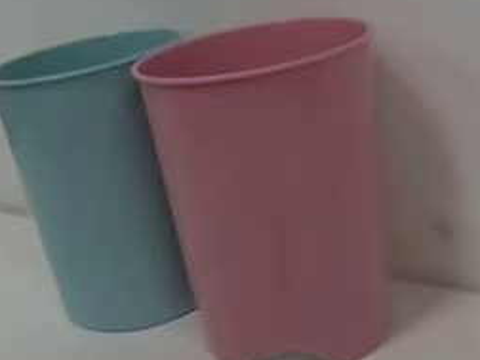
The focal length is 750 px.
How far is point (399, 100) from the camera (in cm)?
56.4
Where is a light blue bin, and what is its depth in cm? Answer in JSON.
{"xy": [79, 136], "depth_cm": 56.0}
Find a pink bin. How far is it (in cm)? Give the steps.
Pixel: (269, 164)
Endpoints: (172, 203), (377, 188)
Apparent span = sqrt((377 - 172)**2 + (203 - 188)**2) = 206 px
Actual span ~ 14.1 cm
Distance = focal length * actual span / apparent span = 750 * 14.1 / 206 = 51.3 cm
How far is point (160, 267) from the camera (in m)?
0.619
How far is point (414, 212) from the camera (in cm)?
60.0
